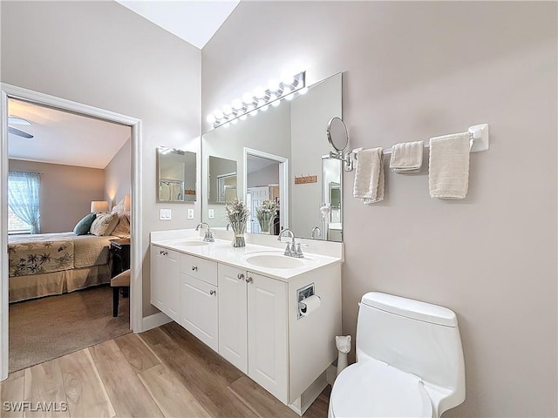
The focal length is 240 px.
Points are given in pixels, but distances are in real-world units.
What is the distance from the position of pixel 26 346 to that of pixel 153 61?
276 centimetres

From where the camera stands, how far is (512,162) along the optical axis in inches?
40.6

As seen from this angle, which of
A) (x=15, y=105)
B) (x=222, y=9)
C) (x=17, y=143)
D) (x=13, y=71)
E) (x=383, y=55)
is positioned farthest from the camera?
(x=17, y=143)

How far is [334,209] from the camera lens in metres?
1.64

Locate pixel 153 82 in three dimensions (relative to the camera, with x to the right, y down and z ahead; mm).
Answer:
(-1249, -1257, 2387)

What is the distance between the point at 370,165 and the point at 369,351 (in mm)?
1004

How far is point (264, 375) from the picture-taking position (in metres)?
1.28

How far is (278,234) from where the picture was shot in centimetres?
198

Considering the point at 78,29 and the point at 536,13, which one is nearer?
the point at 536,13

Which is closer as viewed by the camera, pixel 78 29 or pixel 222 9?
pixel 78 29

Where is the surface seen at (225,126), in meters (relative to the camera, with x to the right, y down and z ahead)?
(-0.55, -0.85, 2.49)

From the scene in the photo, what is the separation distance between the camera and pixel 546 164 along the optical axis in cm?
97

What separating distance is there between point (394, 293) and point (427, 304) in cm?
17

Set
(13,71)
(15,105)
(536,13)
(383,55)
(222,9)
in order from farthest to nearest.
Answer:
(15,105) > (222,9) > (13,71) > (383,55) > (536,13)

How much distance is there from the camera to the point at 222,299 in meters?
1.53

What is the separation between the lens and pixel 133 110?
2246 mm

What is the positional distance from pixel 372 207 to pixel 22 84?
100 inches

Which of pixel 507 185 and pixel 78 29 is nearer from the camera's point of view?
pixel 507 185

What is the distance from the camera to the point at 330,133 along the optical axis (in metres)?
1.37

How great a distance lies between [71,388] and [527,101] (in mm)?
2891

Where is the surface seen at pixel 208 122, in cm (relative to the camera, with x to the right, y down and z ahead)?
(-78, -97, 268)

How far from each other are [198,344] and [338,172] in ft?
5.93

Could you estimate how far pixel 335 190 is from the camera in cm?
163
